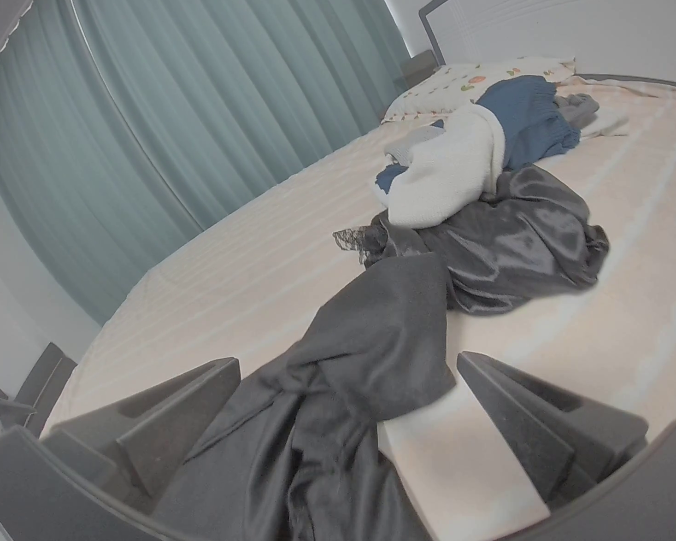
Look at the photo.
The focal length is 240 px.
Q1. How far does the camera sit from pixel <254, 171>? Give it in meters. Format: JSON
A1. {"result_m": 1.324}

Q2. Compute the depth of pixel <314, 385> in camera coordinates. Give it in meters. Format: JSON
A2. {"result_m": 0.166}

Q3. Tell me the distance between the camera and pixel <214, 41>. Give it in meters. Format: JSON
A3. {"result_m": 0.861}

Q4. I'd like the distance from the camera to pixel <265, 124>. Give it in meters. Format: JSON
A4. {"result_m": 1.188}

Q5. Measure how much further back pixel <280, 84> is relative to pixel <477, 385>. Give it in meters. Format: JSON
A5. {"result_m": 0.994}

Q6. is the camera less than 0.1 m away from pixel <385, 239>
Format: JSON
A6. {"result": false}

